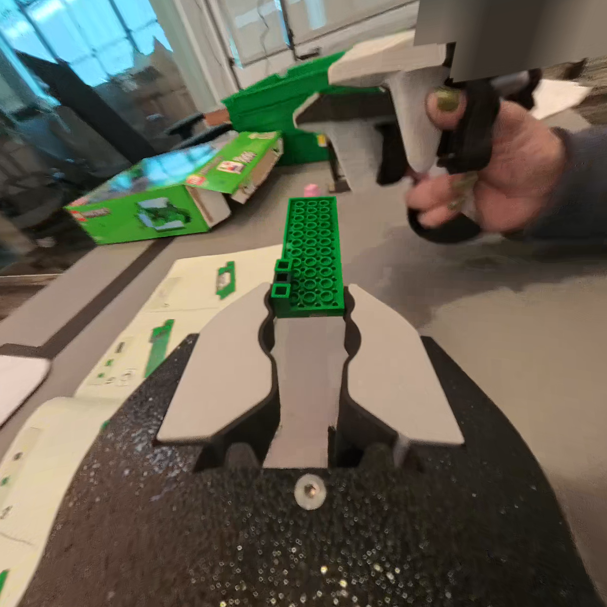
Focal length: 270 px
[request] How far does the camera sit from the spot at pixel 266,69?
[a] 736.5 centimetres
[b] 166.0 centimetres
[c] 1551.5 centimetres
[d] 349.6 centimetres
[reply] d
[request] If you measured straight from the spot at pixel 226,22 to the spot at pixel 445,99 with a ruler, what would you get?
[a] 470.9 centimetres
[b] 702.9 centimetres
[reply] a
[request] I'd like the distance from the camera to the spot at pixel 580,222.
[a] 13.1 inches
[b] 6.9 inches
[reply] b
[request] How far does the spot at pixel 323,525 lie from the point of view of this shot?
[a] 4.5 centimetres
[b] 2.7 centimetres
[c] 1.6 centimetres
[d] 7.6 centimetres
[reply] a
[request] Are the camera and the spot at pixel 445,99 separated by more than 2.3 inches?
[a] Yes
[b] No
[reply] a
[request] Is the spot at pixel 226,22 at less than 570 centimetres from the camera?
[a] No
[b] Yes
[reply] b
